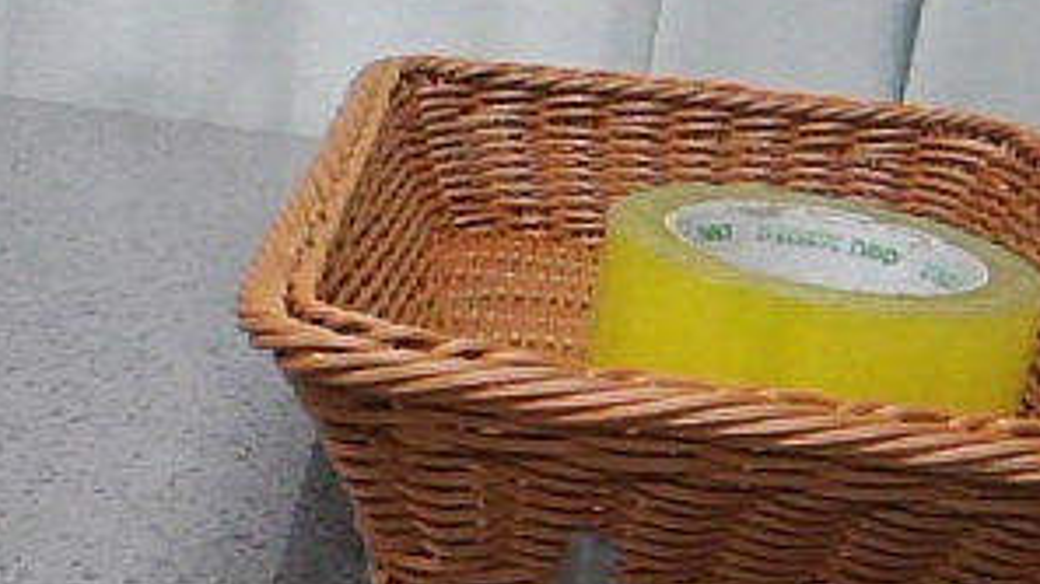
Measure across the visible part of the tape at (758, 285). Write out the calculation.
Real span ≈ 10.3 cm
Edge pixels: (603, 264), (1037, 326)
Span in pixels = sqrt((1037 - 603)^2 + (326 - 264)^2) = 438 px
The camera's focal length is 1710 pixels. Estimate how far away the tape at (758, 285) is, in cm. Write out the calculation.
Distance from the camera = focal length * real span / span in pixels = 1710 * 10.3 / 438 = 40.2 cm
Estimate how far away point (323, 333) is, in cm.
30.7
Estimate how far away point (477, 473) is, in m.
0.319
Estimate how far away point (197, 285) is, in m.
0.553
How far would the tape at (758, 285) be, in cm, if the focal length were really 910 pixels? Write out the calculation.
Distance from the camera = focal length * real span / span in pixels = 910 * 10.3 / 438 = 21.4 cm
